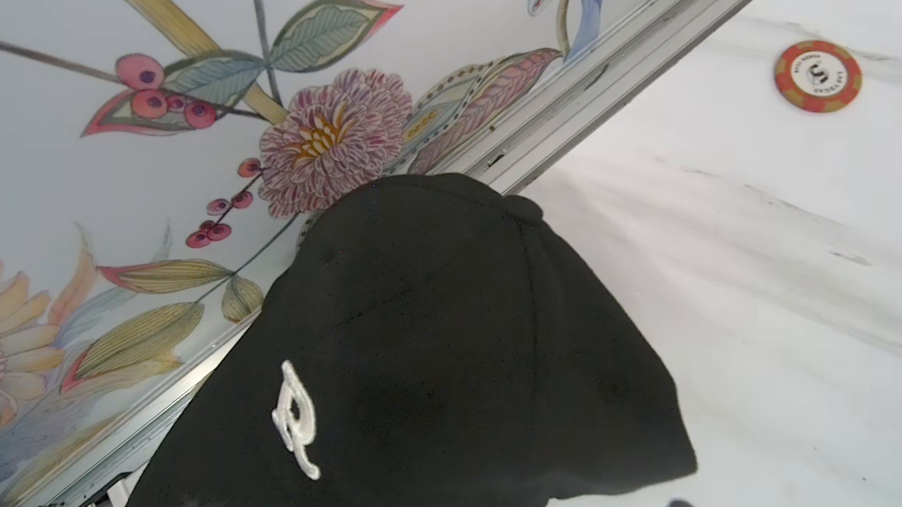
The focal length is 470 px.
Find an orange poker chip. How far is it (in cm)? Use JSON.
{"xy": [819, 76], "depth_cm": 24.1}
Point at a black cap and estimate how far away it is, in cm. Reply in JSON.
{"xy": [439, 387], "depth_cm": 14.2}
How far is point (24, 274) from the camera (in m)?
0.184
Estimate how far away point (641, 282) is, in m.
0.223
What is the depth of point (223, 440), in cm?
20.3
